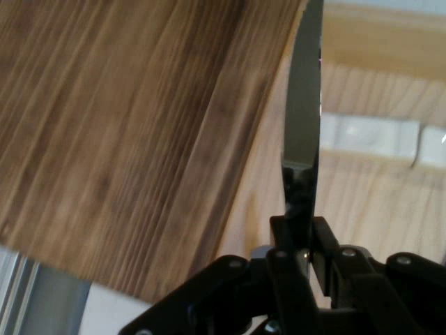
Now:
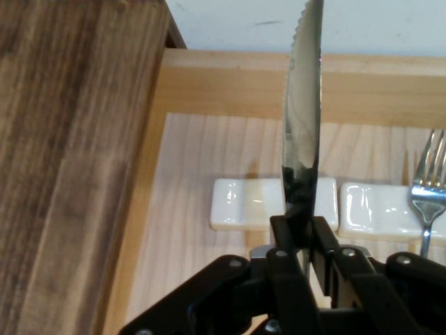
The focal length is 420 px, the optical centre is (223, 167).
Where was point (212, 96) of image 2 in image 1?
[328, 44]
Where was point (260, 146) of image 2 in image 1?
[359, 92]
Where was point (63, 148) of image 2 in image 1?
[222, 63]
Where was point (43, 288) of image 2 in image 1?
[201, 155]
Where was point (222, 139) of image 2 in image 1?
[327, 82]
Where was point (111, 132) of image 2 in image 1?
[258, 55]
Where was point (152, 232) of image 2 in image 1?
[261, 146]
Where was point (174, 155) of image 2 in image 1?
[286, 90]
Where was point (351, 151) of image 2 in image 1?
[436, 104]
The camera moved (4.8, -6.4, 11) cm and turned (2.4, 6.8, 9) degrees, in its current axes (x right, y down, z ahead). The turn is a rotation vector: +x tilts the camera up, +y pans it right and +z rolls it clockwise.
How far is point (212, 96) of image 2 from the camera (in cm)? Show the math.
In image 1: (328, 44)
Lens distortion: small
Without the rotation = (328, 44) rotated by (-2.4, -6.8, -9) degrees = (257, 54)
Disparity in x = 257 - 212 = 45 px
Pixels from centre = 257 - 223 = 34 px
Depth = (focal length * move right - pixels from centre * move ahead) / disparity = (420 * 4.8 - 34 * 11) / 45 = (2016 - 374) / 45 = 1642 / 45 = 36.5 cm
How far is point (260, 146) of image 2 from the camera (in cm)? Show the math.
In image 1: (359, 92)
Lens distortion: small
Without the rotation = (359, 92) rotated by (-2.4, -6.8, -9) degrees = (294, 96)
Disparity in y = 96 - 146 = -50 px
Pixels from centre = 96 - 167 = -71 px
Depth = (focal length * move down - pixels from centre * move ahead) / disparity = (420 * (-6.4) - (-71) * 11) / (-50) = (-2688 - (-781)) / (-50) = -1907 / (-50) = 38.1 cm
